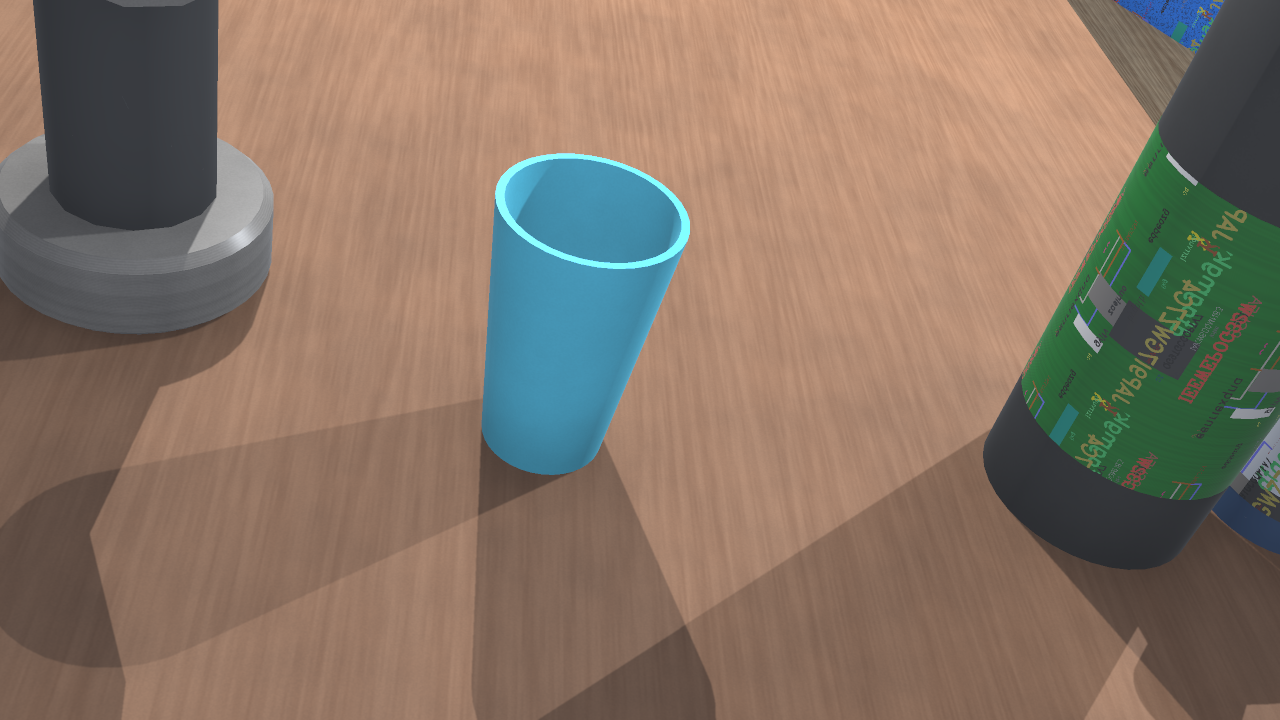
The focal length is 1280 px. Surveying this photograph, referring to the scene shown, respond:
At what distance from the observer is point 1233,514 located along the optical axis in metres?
0.526

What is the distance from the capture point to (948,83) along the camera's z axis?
0.801 m

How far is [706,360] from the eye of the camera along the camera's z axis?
536 millimetres

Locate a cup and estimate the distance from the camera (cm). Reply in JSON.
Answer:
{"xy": [571, 304], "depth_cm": 40.5}

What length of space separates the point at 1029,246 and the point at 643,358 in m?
0.253

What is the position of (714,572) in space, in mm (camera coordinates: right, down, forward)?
(26, 74, 447)

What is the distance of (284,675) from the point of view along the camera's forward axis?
1.242 ft

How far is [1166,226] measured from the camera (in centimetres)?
42.3

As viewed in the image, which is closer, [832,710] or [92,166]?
[832,710]

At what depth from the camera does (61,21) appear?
0.414 metres

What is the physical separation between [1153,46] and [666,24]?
3.102m

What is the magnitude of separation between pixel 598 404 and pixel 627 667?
9.1 centimetres

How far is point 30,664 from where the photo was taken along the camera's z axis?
0.363m

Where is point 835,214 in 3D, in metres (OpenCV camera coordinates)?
(0.100, -0.074, 0.650)

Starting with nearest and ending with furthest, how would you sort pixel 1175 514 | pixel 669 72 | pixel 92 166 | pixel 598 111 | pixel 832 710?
pixel 832 710 < pixel 92 166 < pixel 1175 514 < pixel 598 111 < pixel 669 72

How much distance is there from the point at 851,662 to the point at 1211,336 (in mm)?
162

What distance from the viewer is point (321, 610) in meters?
0.399

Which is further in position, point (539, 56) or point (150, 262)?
point (539, 56)
